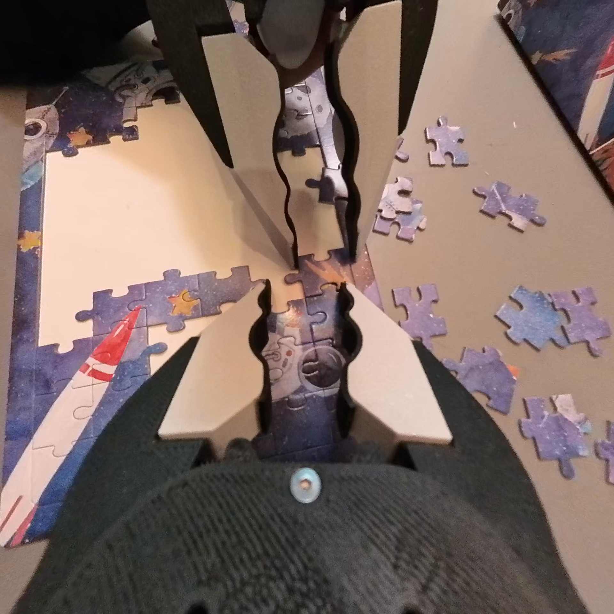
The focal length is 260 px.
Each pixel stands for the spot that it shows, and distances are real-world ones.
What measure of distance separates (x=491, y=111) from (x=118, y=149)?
27.3cm

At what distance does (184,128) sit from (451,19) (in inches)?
9.36

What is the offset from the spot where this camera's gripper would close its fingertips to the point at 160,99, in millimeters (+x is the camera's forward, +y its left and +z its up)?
(37, 108, 138)

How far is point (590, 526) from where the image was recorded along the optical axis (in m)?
0.132

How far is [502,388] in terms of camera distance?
147 mm

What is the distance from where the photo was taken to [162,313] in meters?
0.154

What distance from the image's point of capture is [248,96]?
0.100 m

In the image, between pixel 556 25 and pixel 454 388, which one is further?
pixel 556 25

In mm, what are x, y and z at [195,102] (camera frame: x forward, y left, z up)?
(98, 43, 78)

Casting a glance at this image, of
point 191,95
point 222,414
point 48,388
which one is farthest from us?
point 48,388

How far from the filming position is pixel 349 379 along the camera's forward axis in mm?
77

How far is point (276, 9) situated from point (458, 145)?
14.9 cm

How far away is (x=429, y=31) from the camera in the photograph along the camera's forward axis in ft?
0.313

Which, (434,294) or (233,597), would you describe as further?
(434,294)

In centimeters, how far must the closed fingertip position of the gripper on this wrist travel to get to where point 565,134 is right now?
22.4

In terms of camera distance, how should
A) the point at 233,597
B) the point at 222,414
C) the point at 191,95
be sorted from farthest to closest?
the point at 191,95 > the point at 222,414 > the point at 233,597

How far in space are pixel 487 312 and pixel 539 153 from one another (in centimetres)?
13.0

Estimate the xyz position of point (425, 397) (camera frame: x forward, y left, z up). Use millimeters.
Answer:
(72, -33, -25)

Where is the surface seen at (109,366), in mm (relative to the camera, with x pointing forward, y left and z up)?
(147, 112, -34)

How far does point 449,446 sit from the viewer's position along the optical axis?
61 millimetres

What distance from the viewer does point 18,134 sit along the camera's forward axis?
0.181 meters

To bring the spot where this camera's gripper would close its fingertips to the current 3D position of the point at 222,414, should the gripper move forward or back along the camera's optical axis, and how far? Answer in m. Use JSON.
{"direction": "back", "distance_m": 0.086}

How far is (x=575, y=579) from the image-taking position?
127mm

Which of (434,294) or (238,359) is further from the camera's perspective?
(434,294)

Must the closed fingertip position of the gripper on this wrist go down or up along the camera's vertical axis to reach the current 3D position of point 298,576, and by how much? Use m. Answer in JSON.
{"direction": "down", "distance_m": 0.056}

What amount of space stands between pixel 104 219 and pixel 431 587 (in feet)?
0.727

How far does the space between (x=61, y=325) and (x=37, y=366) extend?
2.5 centimetres
